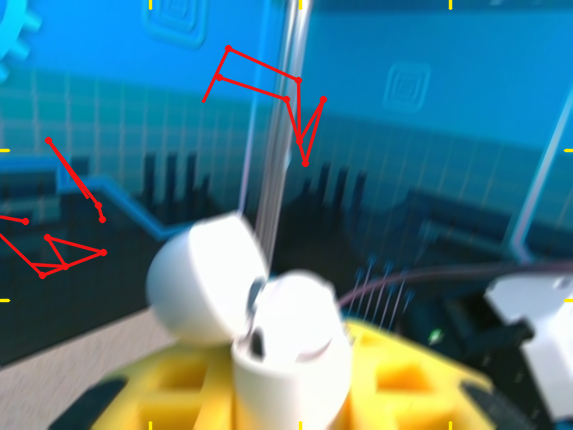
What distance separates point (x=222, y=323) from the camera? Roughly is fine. The camera sees point (x=222, y=323) at a depth of 0.07 meters.
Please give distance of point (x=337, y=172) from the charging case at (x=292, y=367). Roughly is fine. The distance from point (x=337, y=172) to the charging case at (x=292, y=367) is 0.70 meters.
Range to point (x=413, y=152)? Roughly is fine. Seen from the camera, point (x=413, y=152) lies at a depth of 0.64 meters.
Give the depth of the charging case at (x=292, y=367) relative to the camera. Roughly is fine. From the viewpoint of this photo, the charging case at (x=292, y=367) is 0.06 meters away.
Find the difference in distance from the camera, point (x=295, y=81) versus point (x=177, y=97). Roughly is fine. Relative to the camera, point (x=295, y=81) is deeper than point (x=177, y=97) by 0.17 meters.
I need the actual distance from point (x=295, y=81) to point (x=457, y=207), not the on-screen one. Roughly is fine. In the real scene, point (x=295, y=81) and point (x=457, y=207) are separated by 0.42 meters, point to point.
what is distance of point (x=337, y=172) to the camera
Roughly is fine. Measured from the camera, point (x=337, y=172) is 0.74 meters away.
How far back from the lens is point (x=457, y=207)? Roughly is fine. The camera is separated from point (x=457, y=207) by 0.61 meters.
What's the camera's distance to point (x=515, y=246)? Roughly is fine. Point (x=515, y=246) has a depth from the camera of 0.57 meters.
